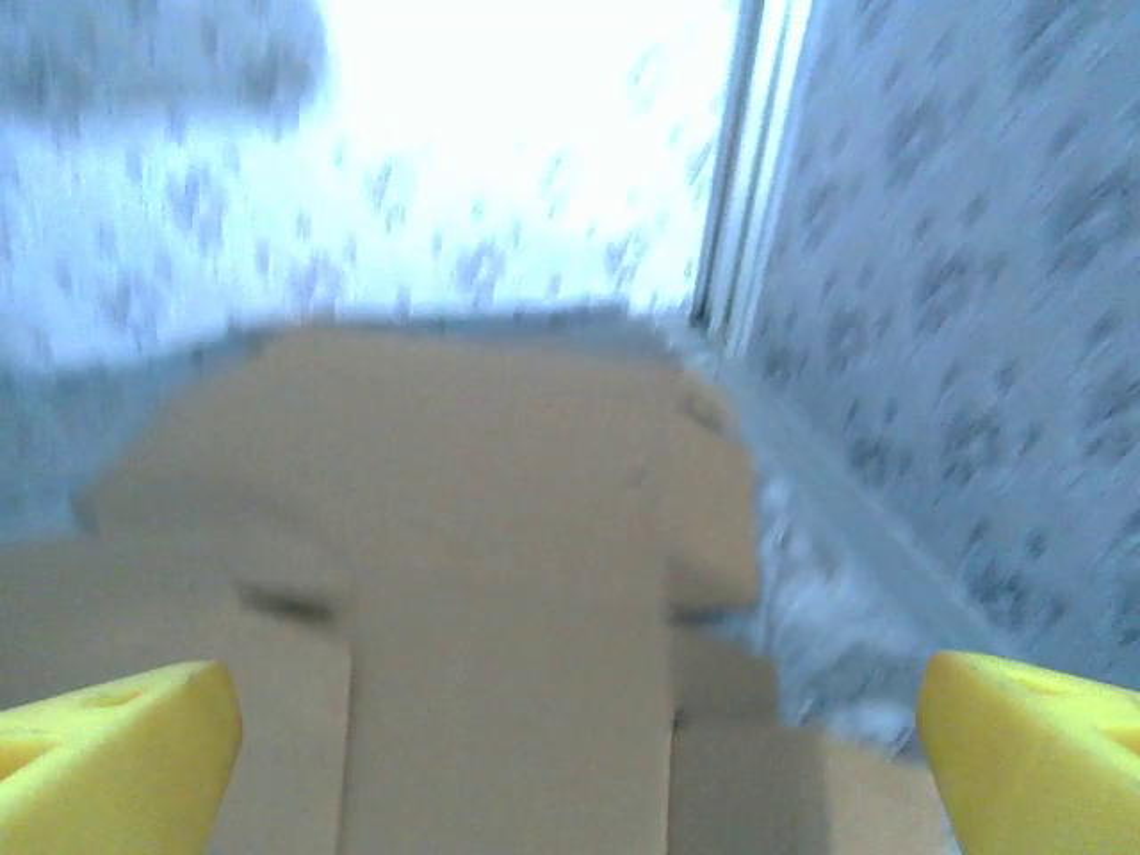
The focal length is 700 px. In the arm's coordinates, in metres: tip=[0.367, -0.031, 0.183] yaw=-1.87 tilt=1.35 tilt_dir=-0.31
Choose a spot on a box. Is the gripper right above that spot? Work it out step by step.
Box: at (508, 524)
Spot straight below the gripper: below the picture
Gap right in the picture ≈ -0.027 m
Gap up in the picture ≈ 0.196 m
Picture right, in the arm's axes = (cos(yaw), sin(yaw)) = (cos(-1.87), sin(-1.87)) = (-0.295, -0.956)
Picture up, in the arm's axes = (-sin(yaw), cos(yaw)) = (0.956, -0.295)
Move = gap right · picture right + gap up · picture up = -0.027 · (-0.295, -0.956) + 0.196 · (0.956, -0.295) = (0.195, -0.032) m
Goal = tip + move = (0.367, -0.031) + (0.195, -0.032) = (0.562, -0.063) m
Distance to move = √(0.195² + (-0.032)²) = 0.198 m
Lined up (within 0.02 m)? 0.198 ≥ 0.02, so no
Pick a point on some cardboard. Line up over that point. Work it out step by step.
Cardboard: at (93, 613)
Spot straight below the gripper: below the picture
Gap right in the picture ≈ -0.194 m
Gap up in the picture ≈ 0.129 m
Picture right, in the arm's axes = (cos(yaw), sin(yaw)) = (cos(-1.87), sin(-1.87)) = (-0.295, -0.956)
Picture up, in the arm's axes = (-sin(yaw), cos(yaw)) = (0.956, -0.295)
Move = gap right · picture right + gap up · picture up = -0.194 · (-0.295, -0.956) + 0.129 · (0.956, -0.295) = (0.181, 0.147) m
Goal = tip + move = (0.367, -0.031) + (0.181, 0.147) = (0.548, 0.116) m
Distance to move = √(0.181² + 0.147²) = 0.233 m
Lined up before moving (within 0.02 m)? 0.233 ≥ 0.02, so no
